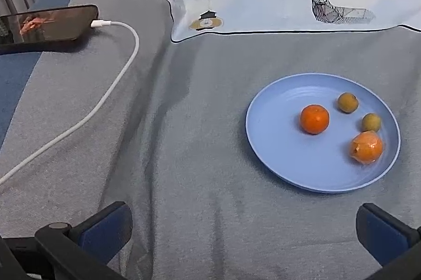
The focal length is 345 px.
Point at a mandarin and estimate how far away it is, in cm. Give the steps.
Pixel: (314, 118)
Opposite edges: (298, 118), (329, 121)
Apparent size = √((329 − 298)² + (121 − 118)²) = 31 px
Actual size ≈ 4.0 cm
Depth = focal length × actual size / apparent size = 345 × 4.0 / 31 = 44.5 cm
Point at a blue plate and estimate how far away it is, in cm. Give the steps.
Pixel: (279, 157)
Opposite edges: (245, 126), (400, 140)
Apparent size = √((400 − 245)² + (140 − 126)²) = 156 px
Actual size ≈ 20.0 cm
Depth = focal length × actual size / apparent size = 345 × 20.0 / 156 = 44.2 cm
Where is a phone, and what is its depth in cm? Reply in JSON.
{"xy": [35, 31], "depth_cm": 33.5}
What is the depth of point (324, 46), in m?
0.57
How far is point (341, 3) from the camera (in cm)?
66.3
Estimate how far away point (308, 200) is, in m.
0.38
